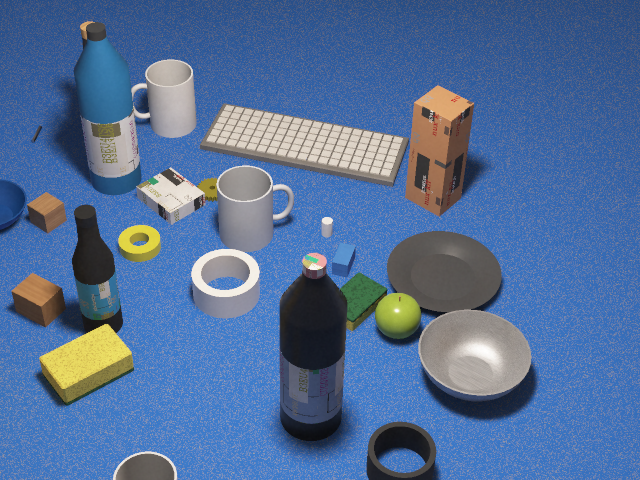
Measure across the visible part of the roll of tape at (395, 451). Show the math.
Actual span ≈ 9.0 cm
Endpoints: (368, 451), (435, 451)
Span in the image = 435 - 368 = 67 px
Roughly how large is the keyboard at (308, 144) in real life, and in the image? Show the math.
Actual span ≈ 35.6 cm
Endpoints: (210, 126), (401, 162)
Span in the image = sqrt((401 - 210)^2 + (162 - 126)^2) = 194 px
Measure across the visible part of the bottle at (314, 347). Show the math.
Actual span ≈ 8.4 cm
Endpoints: (280, 347), (344, 347)
Span in the image = 344 - 280 = 64 px
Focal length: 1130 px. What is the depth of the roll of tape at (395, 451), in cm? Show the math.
Depth = focal length * actual span / span in the image = 1130 * 9.0 / 67 = 151.8 cm
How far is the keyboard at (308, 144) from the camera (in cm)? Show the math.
Depth = focal length * actual span / span in the image = 1130 * 35.6 / 194 = 207.4 cm
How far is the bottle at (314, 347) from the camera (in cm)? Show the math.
Depth = focal length * actual span / span in the image = 1130 * 8.4 / 64 = 148.3 cm
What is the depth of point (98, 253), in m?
1.608
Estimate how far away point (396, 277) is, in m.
1.796
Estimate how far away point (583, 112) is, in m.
2.146
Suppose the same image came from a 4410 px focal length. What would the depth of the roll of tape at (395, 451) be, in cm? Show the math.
Depth = focal length * actual span / span in the image = 4410 * 9.0 / 67 = 592.4 cm
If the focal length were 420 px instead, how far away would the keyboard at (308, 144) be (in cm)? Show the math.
Depth = focal length * actual span / span in the image = 420 * 35.6 / 194 = 77.1 cm
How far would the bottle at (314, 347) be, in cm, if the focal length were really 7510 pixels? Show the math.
Depth = focal length * actual span / span in the image = 7510 * 8.4 / 64 = 985.7 cm
